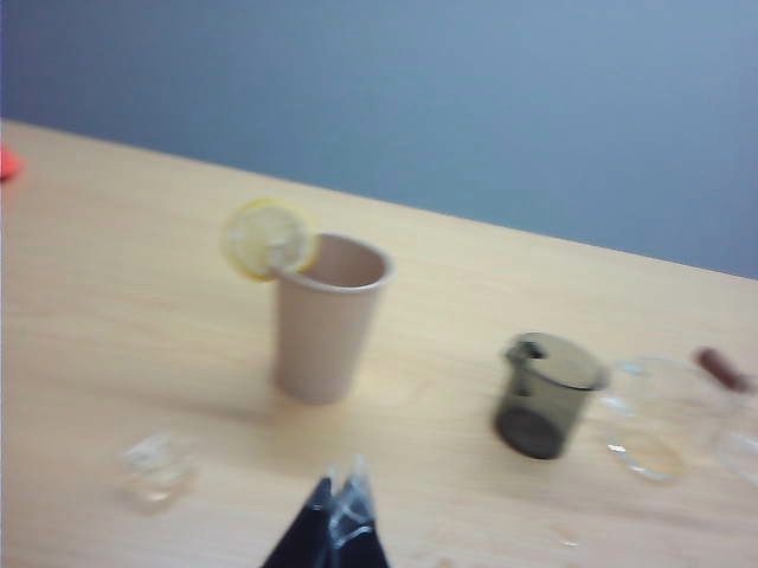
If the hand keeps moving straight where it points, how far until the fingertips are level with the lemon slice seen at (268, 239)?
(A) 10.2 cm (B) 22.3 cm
B
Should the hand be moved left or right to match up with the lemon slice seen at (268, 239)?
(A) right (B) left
B
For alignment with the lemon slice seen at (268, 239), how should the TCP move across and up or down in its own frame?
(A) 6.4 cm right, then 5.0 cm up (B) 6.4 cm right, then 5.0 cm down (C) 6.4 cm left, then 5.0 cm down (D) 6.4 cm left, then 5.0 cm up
C
